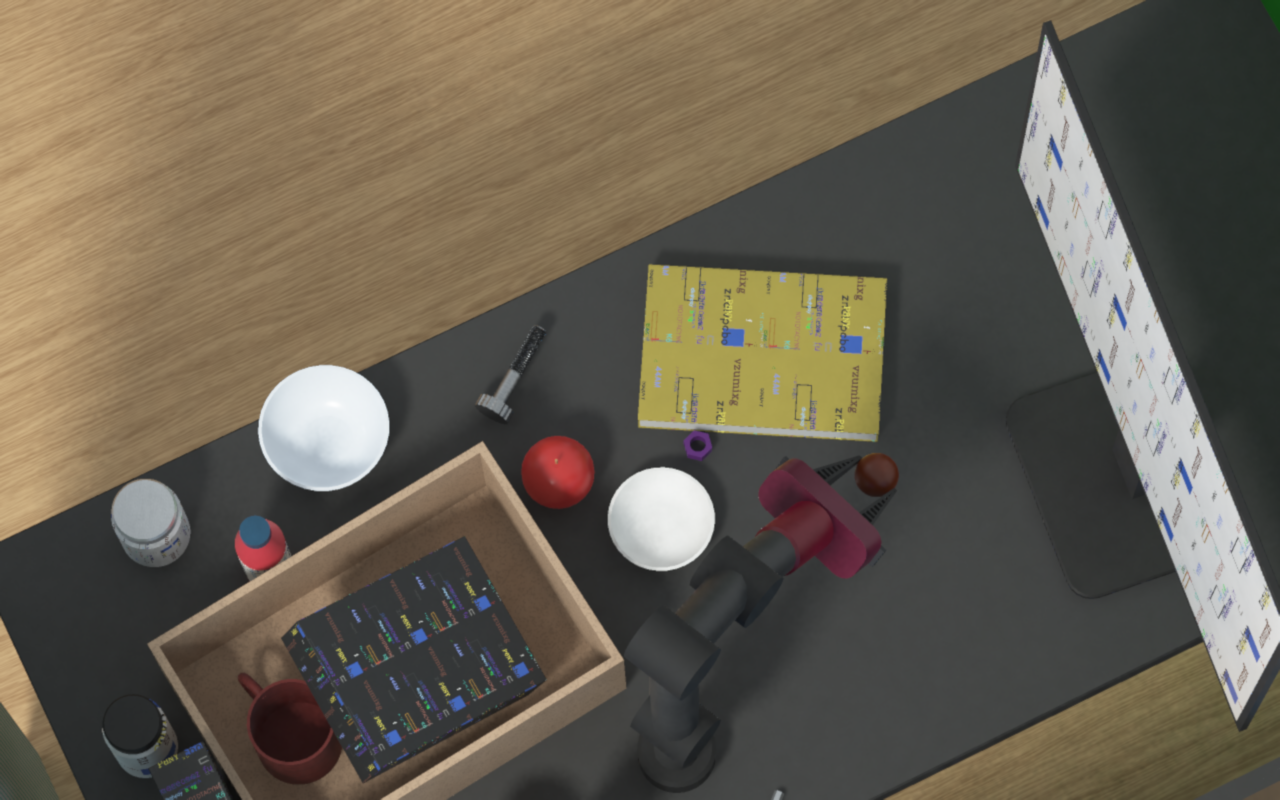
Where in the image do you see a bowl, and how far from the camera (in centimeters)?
(323, 428), 422.9 centimeters

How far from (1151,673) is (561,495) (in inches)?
44.26

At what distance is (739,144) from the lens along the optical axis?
5.217 meters

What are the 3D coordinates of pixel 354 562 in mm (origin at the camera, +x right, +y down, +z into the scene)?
(-285, 162, 4179)

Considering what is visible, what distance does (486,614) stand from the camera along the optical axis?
13.343 feet

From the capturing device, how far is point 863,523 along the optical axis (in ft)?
12.928

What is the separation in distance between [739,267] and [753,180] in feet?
3.076

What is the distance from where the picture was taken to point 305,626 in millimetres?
4001

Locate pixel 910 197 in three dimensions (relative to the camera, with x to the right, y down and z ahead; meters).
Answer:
(0.277, -0.207, 4.295)

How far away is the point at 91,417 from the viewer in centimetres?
512.8

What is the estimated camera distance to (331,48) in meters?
5.264

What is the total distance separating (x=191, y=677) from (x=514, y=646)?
337 mm

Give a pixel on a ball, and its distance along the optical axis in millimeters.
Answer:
[876, 474], 4021 millimeters

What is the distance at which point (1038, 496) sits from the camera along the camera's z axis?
4.189 meters

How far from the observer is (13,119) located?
17.204 ft

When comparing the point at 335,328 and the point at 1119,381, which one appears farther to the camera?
the point at 335,328

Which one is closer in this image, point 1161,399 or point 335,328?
point 1161,399

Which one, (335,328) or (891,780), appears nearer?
(891,780)

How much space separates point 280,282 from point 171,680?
3.974 feet
